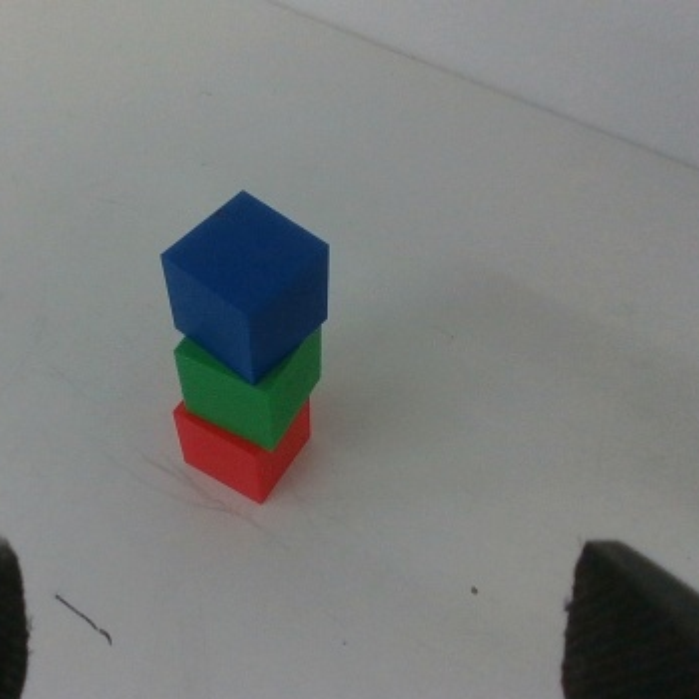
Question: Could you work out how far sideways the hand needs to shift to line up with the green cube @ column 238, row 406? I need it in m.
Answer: left by 0.013 m

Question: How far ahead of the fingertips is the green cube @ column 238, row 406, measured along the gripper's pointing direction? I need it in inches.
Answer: 11.1 in

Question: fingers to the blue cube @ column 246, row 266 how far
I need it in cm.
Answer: 25.6 cm

